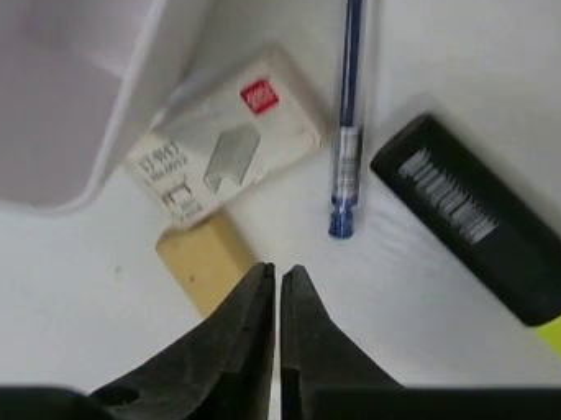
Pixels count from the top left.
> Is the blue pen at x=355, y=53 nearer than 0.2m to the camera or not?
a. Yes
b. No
a.
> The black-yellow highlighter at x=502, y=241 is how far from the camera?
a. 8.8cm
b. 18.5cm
b.
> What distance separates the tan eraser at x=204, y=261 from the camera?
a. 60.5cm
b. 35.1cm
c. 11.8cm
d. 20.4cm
d.
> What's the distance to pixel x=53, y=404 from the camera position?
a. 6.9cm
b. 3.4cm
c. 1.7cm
b.
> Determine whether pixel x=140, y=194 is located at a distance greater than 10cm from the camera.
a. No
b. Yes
b.
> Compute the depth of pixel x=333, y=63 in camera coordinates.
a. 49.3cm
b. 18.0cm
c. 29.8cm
b.
